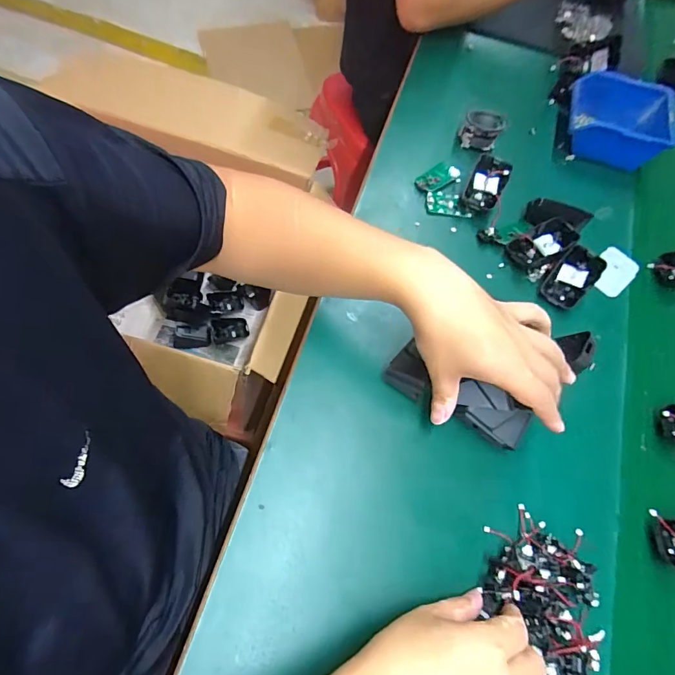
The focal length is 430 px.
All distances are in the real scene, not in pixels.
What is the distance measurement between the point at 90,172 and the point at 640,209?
1696 millimetres

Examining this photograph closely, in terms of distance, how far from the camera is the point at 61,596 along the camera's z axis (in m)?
0.27

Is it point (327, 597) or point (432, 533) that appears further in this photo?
point (432, 533)

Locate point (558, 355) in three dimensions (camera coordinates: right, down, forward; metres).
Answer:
(0.195, 0.018, 0.407)

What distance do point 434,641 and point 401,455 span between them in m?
0.16

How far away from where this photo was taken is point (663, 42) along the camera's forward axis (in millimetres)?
882

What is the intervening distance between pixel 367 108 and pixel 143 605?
0.92 meters

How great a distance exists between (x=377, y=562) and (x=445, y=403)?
152mm

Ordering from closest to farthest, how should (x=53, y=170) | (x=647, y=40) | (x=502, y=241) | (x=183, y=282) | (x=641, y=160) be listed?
(x=53, y=170) → (x=502, y=241) → (x=641, y=160) → (x=183, y=282) → (x=647, y=40)

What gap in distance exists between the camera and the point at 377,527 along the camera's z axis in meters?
0.39

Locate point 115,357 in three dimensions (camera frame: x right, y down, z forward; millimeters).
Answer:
(-160, 15, 294)

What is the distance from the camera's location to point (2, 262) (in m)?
0.20

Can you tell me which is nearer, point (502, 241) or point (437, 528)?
point (437, 528)

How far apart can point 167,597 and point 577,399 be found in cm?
46.5

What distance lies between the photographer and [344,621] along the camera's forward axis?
0.35 meters

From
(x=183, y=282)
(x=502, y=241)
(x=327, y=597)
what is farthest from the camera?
(x=183, y=282)

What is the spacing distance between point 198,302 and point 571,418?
0.61 meters

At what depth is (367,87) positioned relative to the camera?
2.898 feet

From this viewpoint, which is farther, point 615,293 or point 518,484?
point 615,293

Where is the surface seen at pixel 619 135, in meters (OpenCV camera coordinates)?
(0.346, -0.249, 0.582)

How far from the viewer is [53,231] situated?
226 millimetres

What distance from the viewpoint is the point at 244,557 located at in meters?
0.36

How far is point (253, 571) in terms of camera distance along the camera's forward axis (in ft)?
1.17
